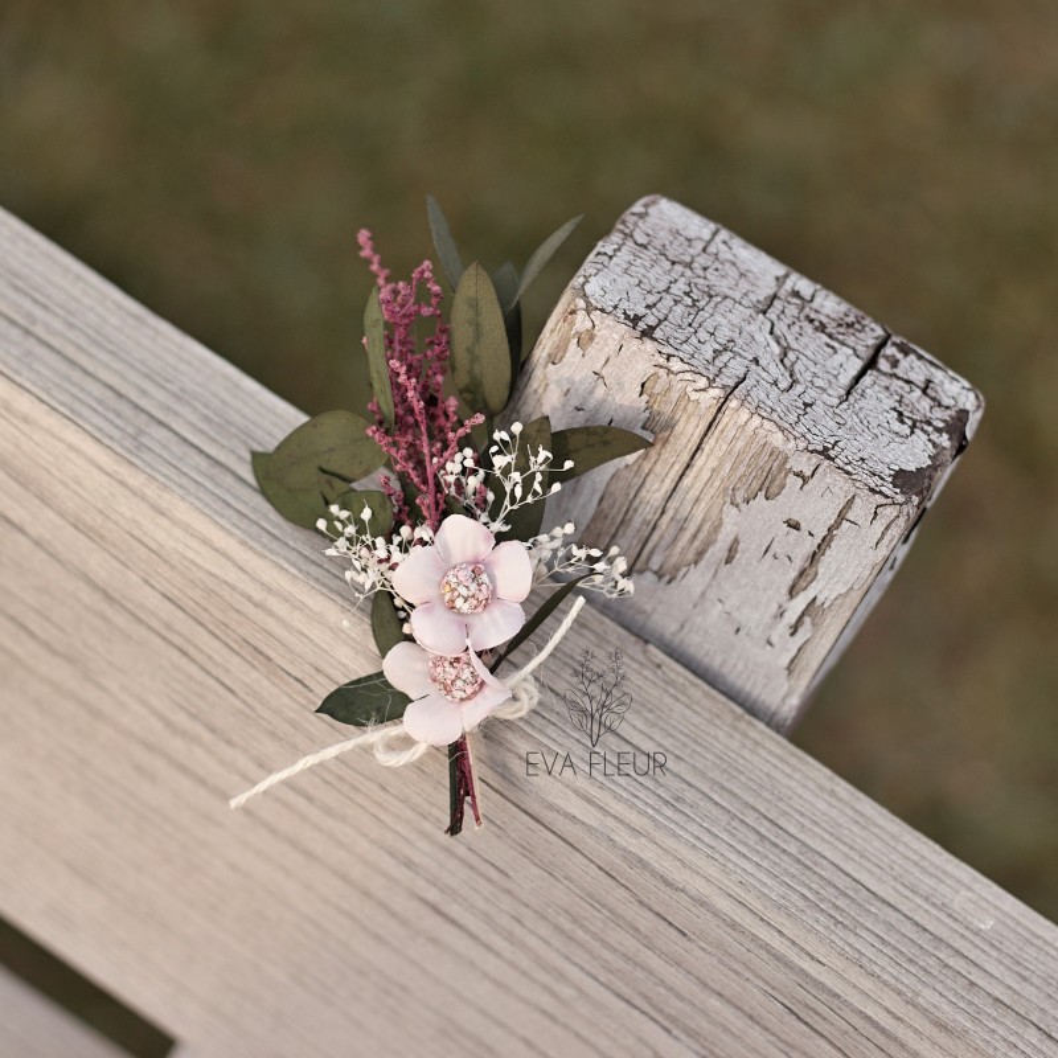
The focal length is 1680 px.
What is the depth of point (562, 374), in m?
0.329
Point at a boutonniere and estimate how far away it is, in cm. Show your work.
Pixel: (443, 516)
Edges: (438, 209), (448, 828)
Span in the image = sqrt((448 - 438)**2 + (828 - 209)**2) = 619 px
Physical span ~ 12.0 cm
Distance = focal length * physical span / span in the image = 1680 * 12.0 / 619 = 32.6 cm
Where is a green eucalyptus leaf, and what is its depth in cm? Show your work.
Pixel: (479, 344)
Edges: (471, 265), (487, 413)
Span in the image = sqrt((487 - 471)**2 + (413 - 265)**2) = 149 px
Physical span ~ 2.9 cm
Distance = focal length * physical span / span in the image = 1680 * 2.9 / 149 = 32.7 cm
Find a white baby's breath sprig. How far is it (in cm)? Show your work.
Pixel: (501, 478)
Edges: (454, 495), (570, 459)
Span in the image = sqrt((570 - 454)**2 + (495 - 459)**2) = 121 px
Physical span ~ 2.4 cm
Distance = focal length * physical span / span in the image = 1680 * 2.4 / 121 = 33.3 cm
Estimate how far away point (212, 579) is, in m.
0.345
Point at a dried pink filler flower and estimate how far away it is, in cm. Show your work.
Pixel: (415, 390)
Edges: (365, 229), (431, 528)
Span in the image = sqrt((431 - 365)**2 + (528 - 229)**2) = 306 px
Physical span ~ 5.9 cm
Distance = focal length * physical span / span in the image = 1680 * 5.9 / 306 = 32.4 cm
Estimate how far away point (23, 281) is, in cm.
35.6
